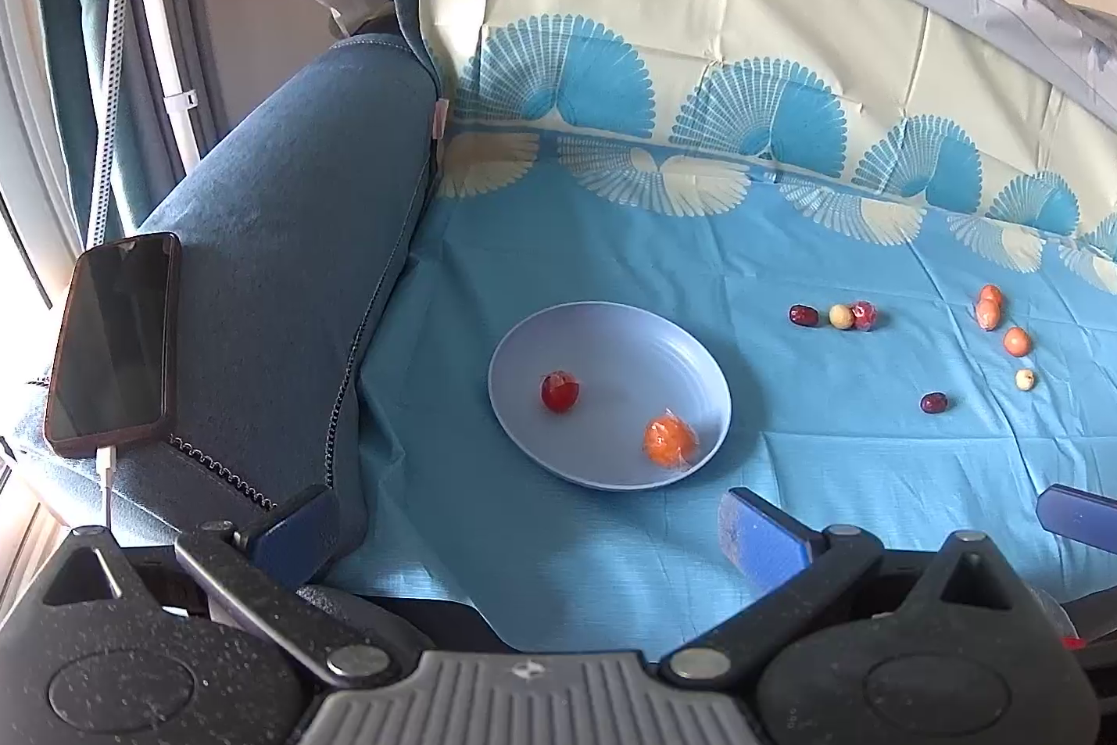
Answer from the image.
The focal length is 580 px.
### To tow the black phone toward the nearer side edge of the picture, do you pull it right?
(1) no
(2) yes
(1) no

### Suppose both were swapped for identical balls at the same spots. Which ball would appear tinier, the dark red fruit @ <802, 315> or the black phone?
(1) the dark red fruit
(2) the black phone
(1) the dark red fruit

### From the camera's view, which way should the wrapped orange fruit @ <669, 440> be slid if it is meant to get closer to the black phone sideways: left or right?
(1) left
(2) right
(1) left

